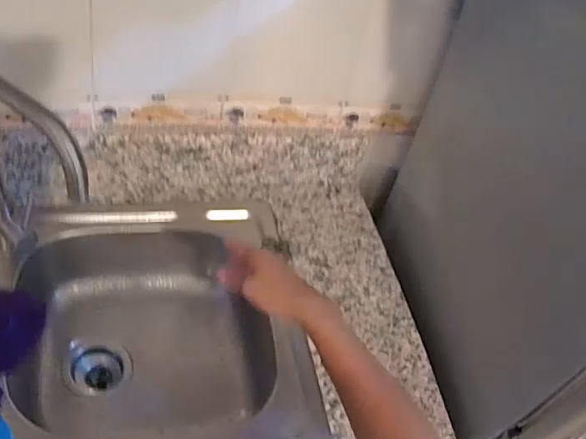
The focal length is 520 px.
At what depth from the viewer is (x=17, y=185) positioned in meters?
0.768

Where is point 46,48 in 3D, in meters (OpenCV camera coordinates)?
(-0.341, -0.244, 0.635)

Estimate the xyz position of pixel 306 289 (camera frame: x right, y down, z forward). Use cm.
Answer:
(1.4, 6.8, 50.3)

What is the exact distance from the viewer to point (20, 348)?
0.350 meters

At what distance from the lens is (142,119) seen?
76.9cm

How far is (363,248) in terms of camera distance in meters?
0.845

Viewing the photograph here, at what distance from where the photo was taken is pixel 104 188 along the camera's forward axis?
802mm

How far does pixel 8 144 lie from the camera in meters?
0.722

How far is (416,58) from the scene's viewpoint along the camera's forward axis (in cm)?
79.2

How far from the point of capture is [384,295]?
0.786 m

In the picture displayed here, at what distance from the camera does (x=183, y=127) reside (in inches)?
31.39
